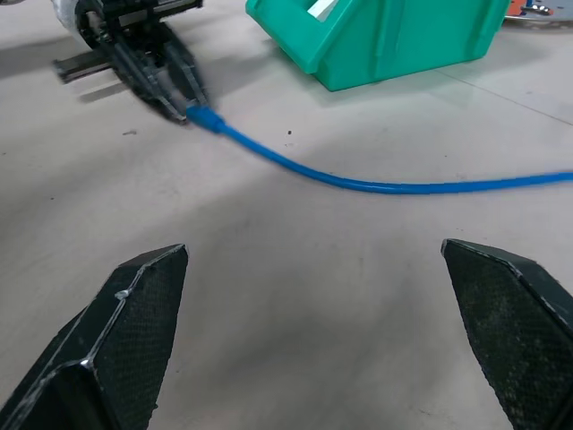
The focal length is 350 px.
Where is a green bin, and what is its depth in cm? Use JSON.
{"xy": [369, 40], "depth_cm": 21.6}
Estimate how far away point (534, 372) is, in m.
0.065
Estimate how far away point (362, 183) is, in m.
0.171
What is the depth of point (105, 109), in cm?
22.6
